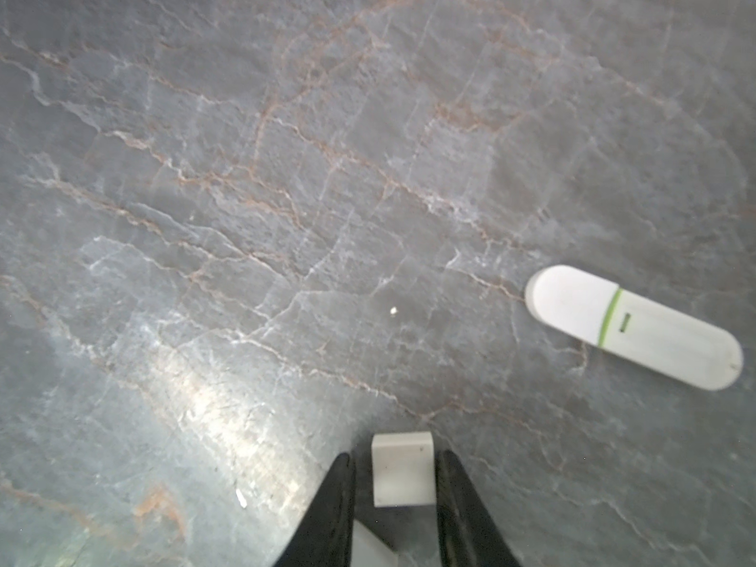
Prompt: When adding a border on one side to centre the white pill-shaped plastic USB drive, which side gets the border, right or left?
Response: Right.

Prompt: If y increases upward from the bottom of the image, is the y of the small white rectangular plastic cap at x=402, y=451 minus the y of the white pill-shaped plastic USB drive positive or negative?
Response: Negative.

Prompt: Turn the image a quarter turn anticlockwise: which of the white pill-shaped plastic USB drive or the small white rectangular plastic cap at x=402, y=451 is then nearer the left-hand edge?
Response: The white pill-shaped plastic USB drive.

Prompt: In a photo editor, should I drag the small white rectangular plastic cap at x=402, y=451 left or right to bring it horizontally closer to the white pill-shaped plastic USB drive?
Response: Right.

